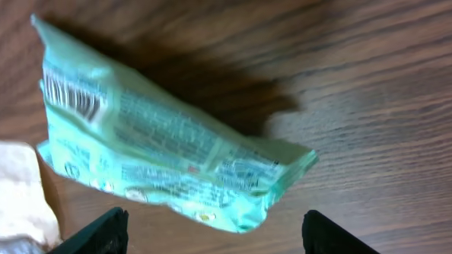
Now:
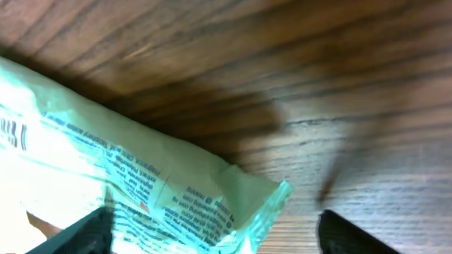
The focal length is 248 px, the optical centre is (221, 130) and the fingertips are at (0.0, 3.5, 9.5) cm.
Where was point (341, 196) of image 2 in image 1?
[330, 135]
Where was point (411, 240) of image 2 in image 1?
[381, 168]
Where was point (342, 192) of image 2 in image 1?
[331, 132]
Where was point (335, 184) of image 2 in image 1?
[326, 125]
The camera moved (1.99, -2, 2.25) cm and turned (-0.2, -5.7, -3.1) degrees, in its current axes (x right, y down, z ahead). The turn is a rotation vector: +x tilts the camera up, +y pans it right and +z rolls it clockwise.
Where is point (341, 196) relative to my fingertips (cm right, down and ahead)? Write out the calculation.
Same point in image 1: (330, 135)
Lens distortion: small
With the camera's turn undone = (330, 135) rotated by (0.2, 5.7, 3.1) degrees = (360, 141)
Shift in y = 141 − 196 = -55 px
Pixels from centre = 141 − 130 = 11 px
Depth = (focal length × move down − pixels from centre × move ahead) / shift = (248 × (-2) − 11 × 2.25) / (-55) = (-496 − 24.75) / (-55) = -520.75 / (-55) = 9.5 cm
Right of the camera = (x − centre x) × depth / focal length = (341 − 221) × 9.5 / 248 = 4.6 cm
Down from the camera = (y − centre y) × depth / focal length = (196 − 130) × 9.5 / 248 = 2.5 cm
Offset = (right, down, depth) − fingertips = (4.6, 2.5, 9.5) − (0.0, 3.5, 9.5) = (4.6, -1.0, 0.0) cm
Is that point where the fingertips would close? maybe
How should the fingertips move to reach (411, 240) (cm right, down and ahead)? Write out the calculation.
Same point in image 1: (381, 168)
Lens distortion: small
With the camera's turn undone = (381, 168) rotated by (0.2, 5.7, 3.1) degrees = (416, 180)
Shift in y = 180 − 240 = -60 px
Pixels from centre = 180 − 130 = 50 px
Depth = (focal length × move down − pixels from centre × move ahead) / shift = (248 × (-2) − 50 × 2.25) / (-60) = (-496 − 112.5) / (-60) = -608.5 / (-60) = 10.1 cm
Right of the camera ≈ 7.9 cm
Down from the camera ≈ 4.5 cm
Offset = (right, down, depth) − fingertips = (7.9, 4.5, 10.1) − (0.0, 3.5, 9.5) = (7.9, 1.0, 0.6) cm
Is that point where the fingertips would close? no
